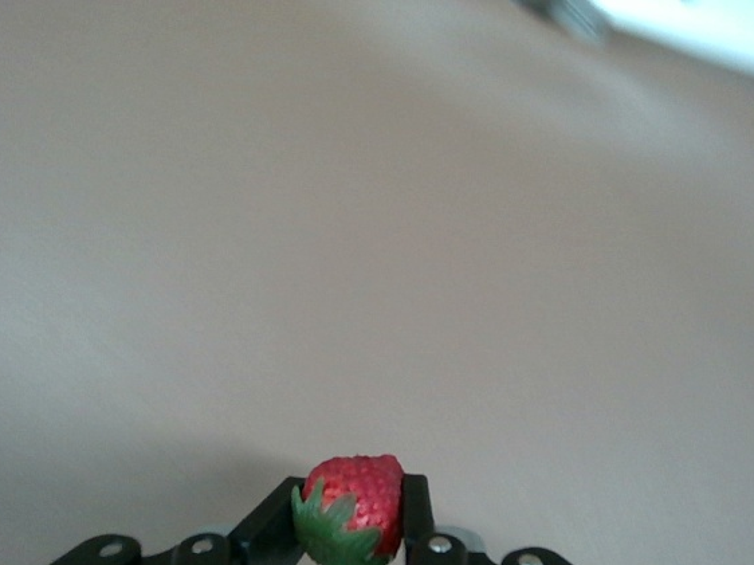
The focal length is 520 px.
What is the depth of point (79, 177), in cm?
26.0
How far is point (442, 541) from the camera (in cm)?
11.8
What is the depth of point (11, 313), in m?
0.236
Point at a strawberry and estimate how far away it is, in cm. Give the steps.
Pixel: (348, 502)
Edges: (294, 519), (399, 519)
Apparent size = 399 - 294 = 105 px
Actual size ≈ 2.7 cm
Distance = focal length × actual size / apparent size = 520 × 2.7 / 105 = 13.4 cm
